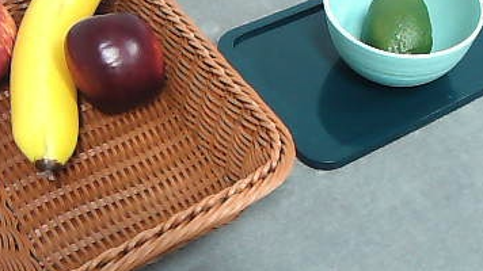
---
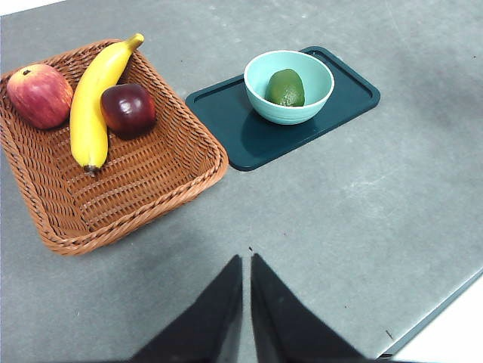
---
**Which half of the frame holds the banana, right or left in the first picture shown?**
Left

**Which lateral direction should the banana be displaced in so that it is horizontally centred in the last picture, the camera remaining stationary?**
Right

